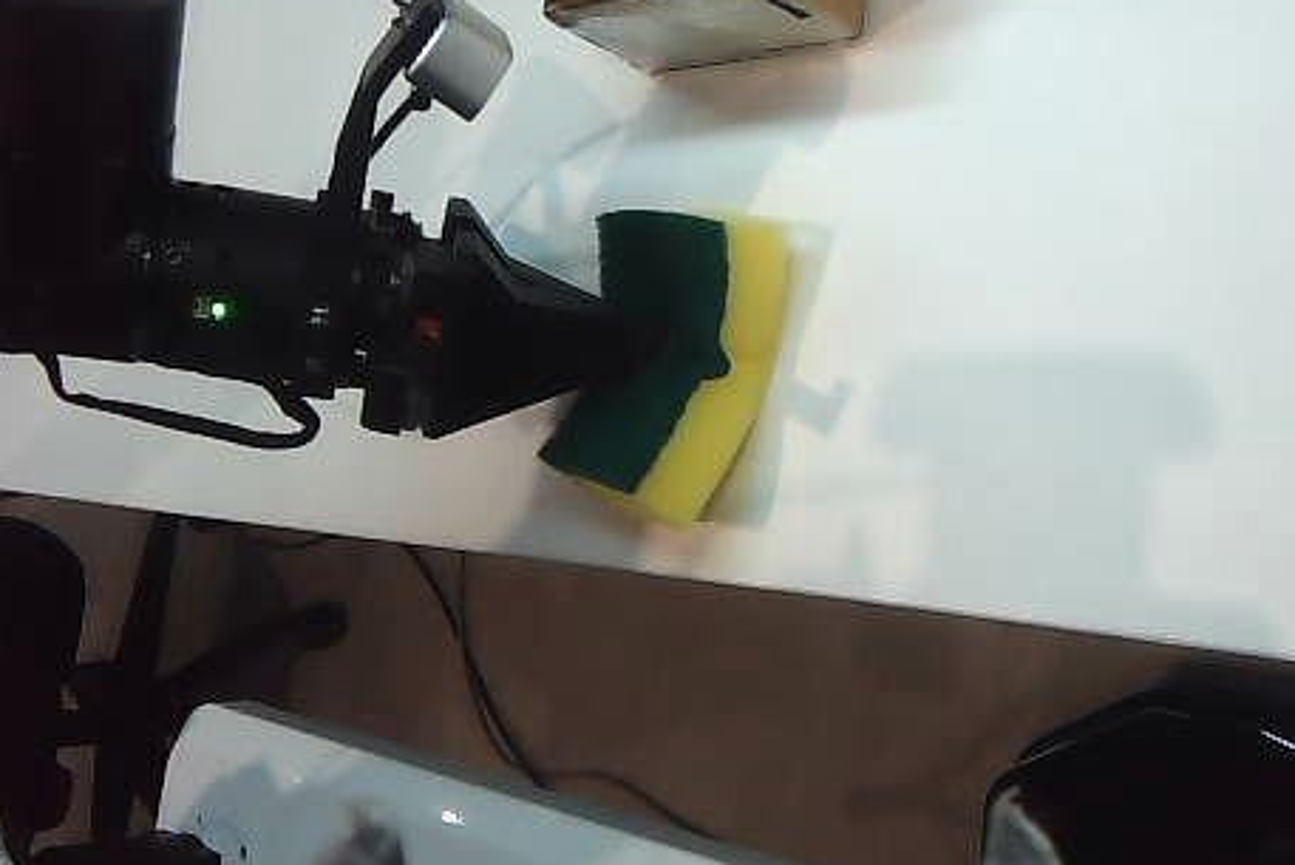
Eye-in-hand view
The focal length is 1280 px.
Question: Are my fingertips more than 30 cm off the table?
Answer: No

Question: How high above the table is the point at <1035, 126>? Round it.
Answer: Relative to the table, the height of the point at <1035, 126> is 0 cm.

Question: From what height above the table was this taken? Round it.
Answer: The lens's height over the table is 32 cm.

